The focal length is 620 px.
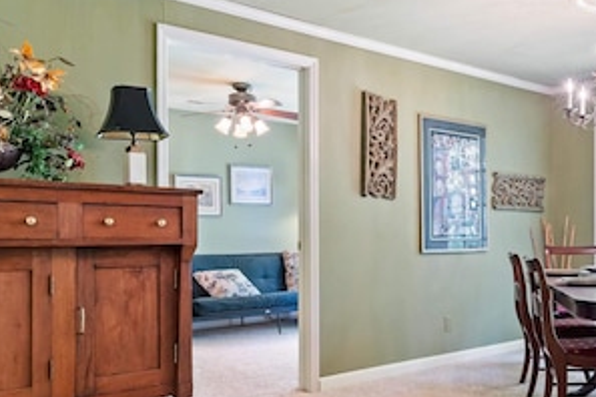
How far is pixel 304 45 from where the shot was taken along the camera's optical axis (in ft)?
14.0

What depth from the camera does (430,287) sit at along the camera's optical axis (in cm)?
471

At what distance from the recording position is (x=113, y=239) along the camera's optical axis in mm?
2857

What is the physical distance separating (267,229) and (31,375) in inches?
209

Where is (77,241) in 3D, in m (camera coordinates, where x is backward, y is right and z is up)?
(-2.78, -0.91, -0.19)

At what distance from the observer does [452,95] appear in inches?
199

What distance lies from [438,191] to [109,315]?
2.84 metres

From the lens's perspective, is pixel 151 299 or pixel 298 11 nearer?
pixel 151 299

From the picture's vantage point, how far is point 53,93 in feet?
10.9

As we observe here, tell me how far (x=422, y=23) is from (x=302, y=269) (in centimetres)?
182

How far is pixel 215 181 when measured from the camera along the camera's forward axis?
760 cm

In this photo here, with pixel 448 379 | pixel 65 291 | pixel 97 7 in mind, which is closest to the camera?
pixel 65 291

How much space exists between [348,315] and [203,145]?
12.8 ft

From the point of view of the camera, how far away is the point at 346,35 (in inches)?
173

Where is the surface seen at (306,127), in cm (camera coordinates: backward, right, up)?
(-424, 8, 47)

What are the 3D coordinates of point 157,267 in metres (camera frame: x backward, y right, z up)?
(-3.02, -0.64, -0.33)

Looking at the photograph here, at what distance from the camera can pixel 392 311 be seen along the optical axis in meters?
4.48

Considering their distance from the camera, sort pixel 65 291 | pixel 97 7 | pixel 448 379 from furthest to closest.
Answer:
pixel 448 379, pixel 97 7, pixel 65 291

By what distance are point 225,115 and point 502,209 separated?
2915 millimetres

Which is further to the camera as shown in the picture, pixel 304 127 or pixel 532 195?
pixel 532 195

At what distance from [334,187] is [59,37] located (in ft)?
6.04

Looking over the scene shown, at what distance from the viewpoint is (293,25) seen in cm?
419

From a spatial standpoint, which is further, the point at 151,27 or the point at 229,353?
the point at 229,353
